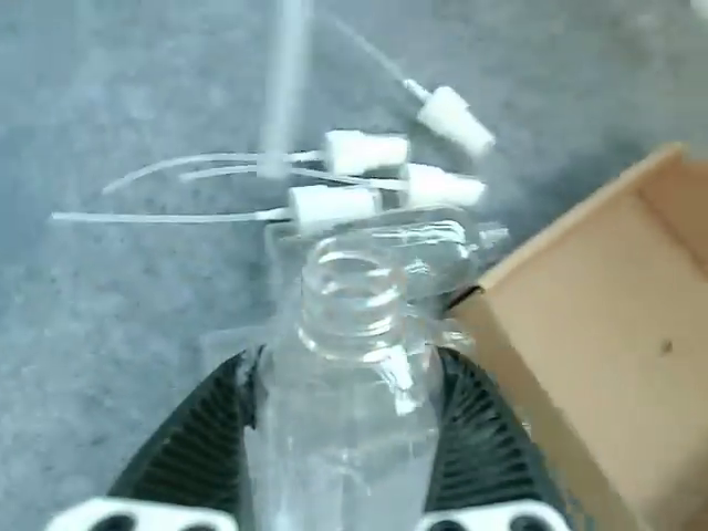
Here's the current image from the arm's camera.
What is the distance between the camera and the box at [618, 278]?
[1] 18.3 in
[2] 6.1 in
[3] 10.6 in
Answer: [3]
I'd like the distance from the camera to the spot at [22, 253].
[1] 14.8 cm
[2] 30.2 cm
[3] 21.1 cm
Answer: [3]
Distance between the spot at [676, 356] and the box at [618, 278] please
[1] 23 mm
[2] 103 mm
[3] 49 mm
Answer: [3]
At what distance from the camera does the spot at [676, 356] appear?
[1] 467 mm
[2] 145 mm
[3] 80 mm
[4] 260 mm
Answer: [4]
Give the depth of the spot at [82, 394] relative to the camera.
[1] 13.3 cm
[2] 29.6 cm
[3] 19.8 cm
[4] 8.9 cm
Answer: [3]
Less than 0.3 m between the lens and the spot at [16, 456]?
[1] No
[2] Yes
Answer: [2]
